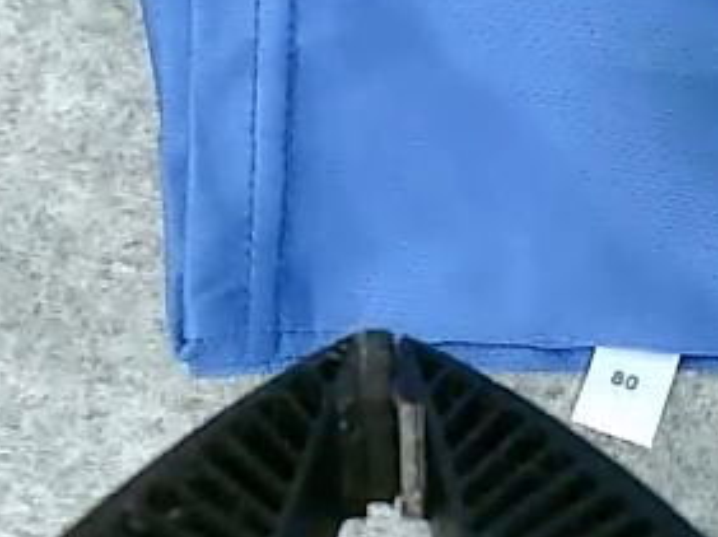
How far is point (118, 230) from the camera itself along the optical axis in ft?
0.678

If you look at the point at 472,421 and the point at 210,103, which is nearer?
the point at 472,421

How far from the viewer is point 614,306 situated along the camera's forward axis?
7.78 inches

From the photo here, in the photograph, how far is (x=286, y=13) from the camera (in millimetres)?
184

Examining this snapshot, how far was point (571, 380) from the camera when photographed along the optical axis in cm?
20.7

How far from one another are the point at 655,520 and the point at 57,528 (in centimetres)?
16.1

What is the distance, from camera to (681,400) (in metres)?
0.207

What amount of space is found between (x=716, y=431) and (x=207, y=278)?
9.5cm

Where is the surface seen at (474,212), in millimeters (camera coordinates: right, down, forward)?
(20, -9, 195)

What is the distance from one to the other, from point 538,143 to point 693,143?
0.025 metres

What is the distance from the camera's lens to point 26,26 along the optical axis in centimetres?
19.4

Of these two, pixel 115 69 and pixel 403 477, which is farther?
pixel 115 69

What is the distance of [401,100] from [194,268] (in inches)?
1.82

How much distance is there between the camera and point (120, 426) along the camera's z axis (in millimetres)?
222

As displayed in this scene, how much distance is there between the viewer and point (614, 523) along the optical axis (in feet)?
0.318

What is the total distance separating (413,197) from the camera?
0.643ft

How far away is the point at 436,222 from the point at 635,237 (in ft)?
0.111

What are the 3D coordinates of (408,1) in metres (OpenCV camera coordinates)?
(0.008, -0.043, 0.183)

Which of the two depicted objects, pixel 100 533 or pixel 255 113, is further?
pixel 255 113

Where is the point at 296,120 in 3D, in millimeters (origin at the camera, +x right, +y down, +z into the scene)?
(-10, -25, 193)
